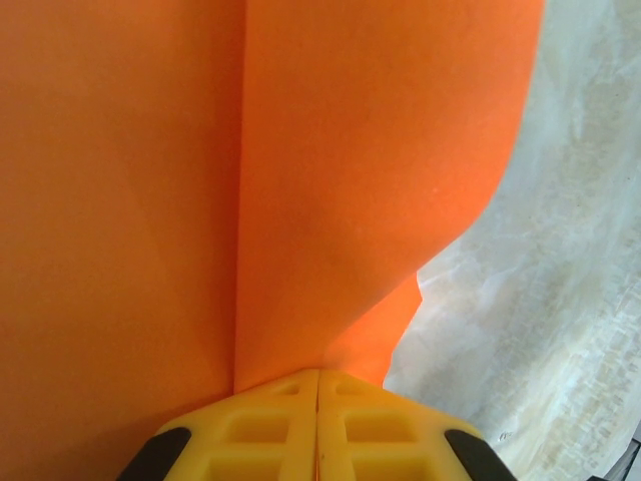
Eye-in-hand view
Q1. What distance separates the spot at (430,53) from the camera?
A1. 81 mm

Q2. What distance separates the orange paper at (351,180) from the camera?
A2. 81 mm

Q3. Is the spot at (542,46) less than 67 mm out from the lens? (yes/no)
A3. no

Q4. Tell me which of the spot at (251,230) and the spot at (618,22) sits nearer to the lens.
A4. the spot at (251,230)

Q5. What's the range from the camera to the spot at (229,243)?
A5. 72 mm

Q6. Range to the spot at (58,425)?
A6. 61 mm

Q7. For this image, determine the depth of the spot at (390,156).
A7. 85 mm

